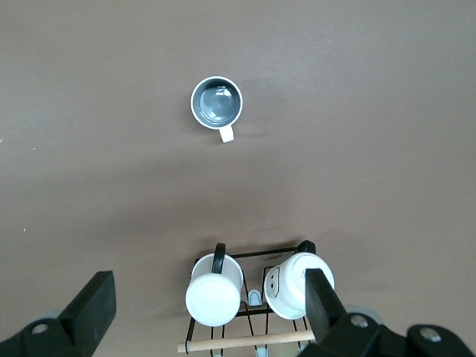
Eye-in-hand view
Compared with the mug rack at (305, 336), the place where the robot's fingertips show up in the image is higher.
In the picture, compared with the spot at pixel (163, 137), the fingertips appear lower.
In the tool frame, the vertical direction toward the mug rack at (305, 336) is down.
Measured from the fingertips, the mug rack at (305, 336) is 408 millimetres away.
